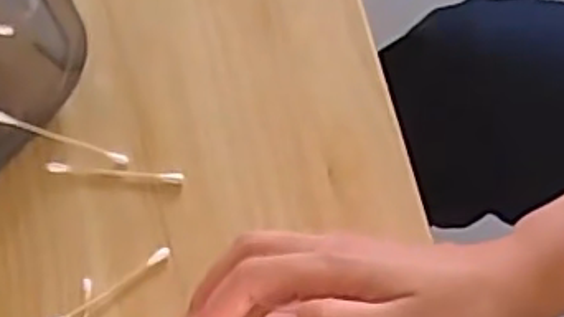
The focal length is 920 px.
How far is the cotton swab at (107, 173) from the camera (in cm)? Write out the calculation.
Edge pixels: (45, 168), (185, 180)
True size ≈ 7.3 cm
Size in pixels = √((185 − 45)² + (180 − 168)²) = 141 px
Distance from the camera = focal length × true size / size in pixels = 920 × 7.3 / 141 = 47.6 cm
